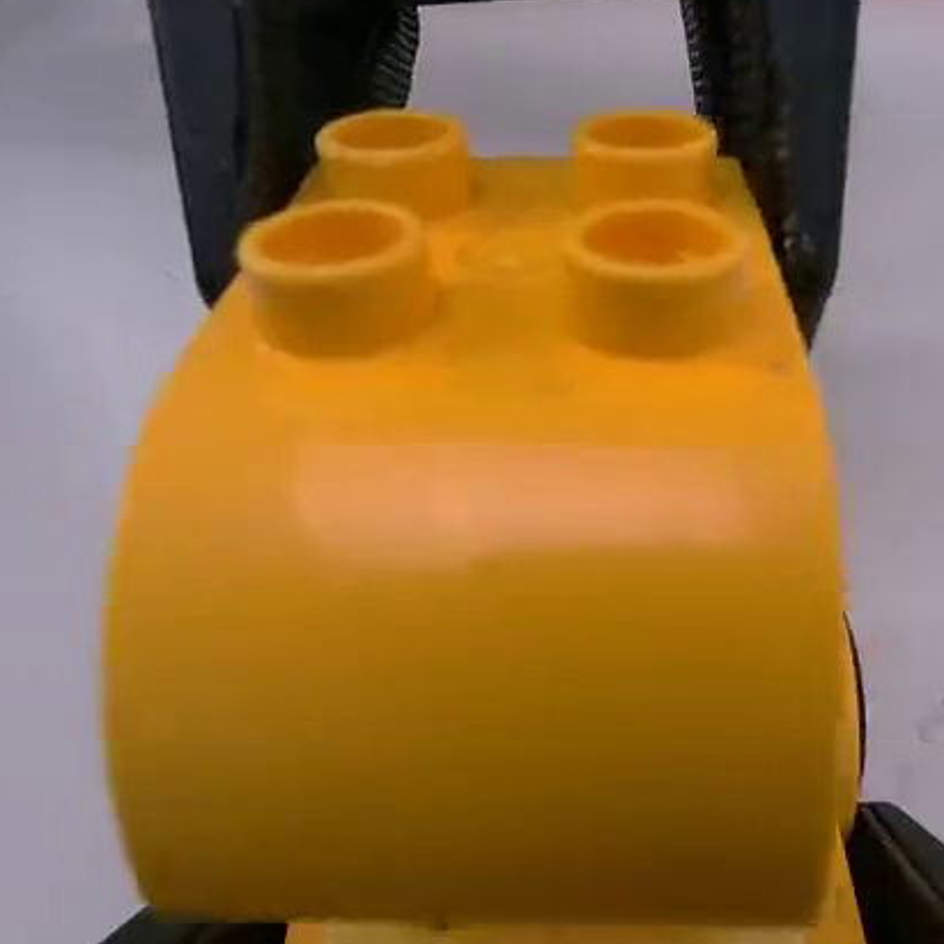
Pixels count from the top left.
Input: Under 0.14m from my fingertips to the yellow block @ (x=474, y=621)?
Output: yes
